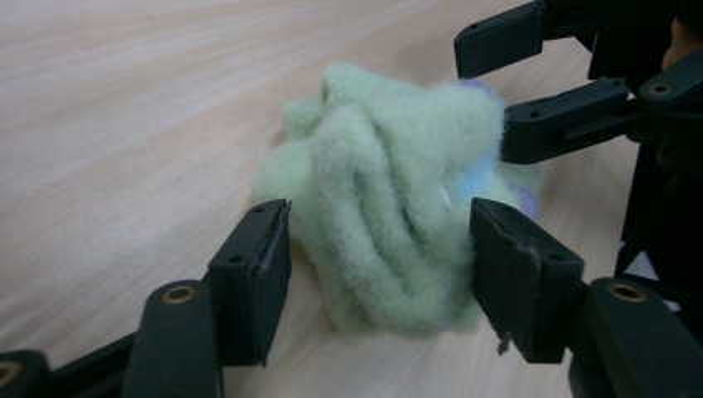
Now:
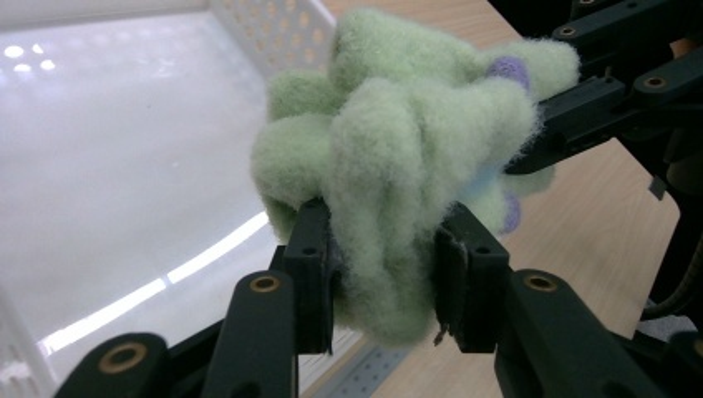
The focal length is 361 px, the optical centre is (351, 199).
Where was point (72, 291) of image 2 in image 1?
out of view
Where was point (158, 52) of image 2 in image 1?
out of view
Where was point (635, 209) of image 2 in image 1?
hidden
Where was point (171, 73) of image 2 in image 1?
out of view
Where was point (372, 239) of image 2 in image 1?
moved
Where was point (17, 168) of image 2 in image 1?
out of view
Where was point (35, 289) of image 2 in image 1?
out of view
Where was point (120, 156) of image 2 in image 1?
out of view
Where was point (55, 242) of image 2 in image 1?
out of view
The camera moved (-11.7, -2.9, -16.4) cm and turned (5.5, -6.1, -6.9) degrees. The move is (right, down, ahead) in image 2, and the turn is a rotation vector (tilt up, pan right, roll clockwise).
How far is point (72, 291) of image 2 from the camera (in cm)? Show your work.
Same point in image 1: out of view, so can't triangulate
Estimated depth: about 17.2 cm
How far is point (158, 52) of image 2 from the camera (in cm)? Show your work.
Same point in image 1: out of view, so can't triangulate
Estimated depth: about 25.6 cm
